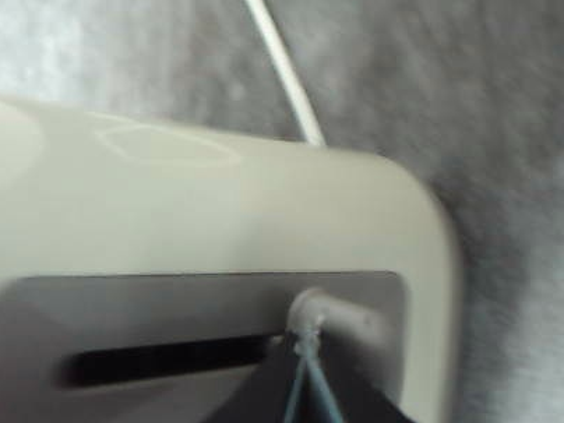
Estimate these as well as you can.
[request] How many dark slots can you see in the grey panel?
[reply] Just one
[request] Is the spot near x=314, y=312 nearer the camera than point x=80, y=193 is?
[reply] No.
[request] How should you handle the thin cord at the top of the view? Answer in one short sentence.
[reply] Avoid pulling or snagging it, so that it doesn't get damaged or drag what it's attached to.
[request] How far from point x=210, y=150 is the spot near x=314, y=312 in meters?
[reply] Roughly 0.046 m.
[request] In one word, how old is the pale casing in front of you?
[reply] Unknown
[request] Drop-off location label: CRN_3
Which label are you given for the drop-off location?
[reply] CRN_3
